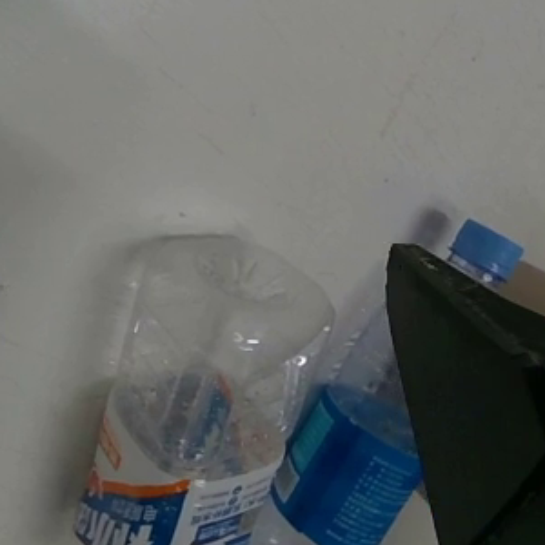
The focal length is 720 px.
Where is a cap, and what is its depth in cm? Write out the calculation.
Position in the image: (480, 244)
Endpoints: (459, 234), (514, 265)
Apparent span = √((514 - 459)² + (265 - 234)²) = 63 px
Actual span ≈ 3.0 cm
Depth = focal length × actual span / apparent span = 720 × 3.0 / 63 = 34.3 cm
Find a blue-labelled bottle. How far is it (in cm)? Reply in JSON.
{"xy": [351, 471], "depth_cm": 34.9}
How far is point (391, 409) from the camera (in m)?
0.362
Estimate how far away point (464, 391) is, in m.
0.103
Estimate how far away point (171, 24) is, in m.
0.242
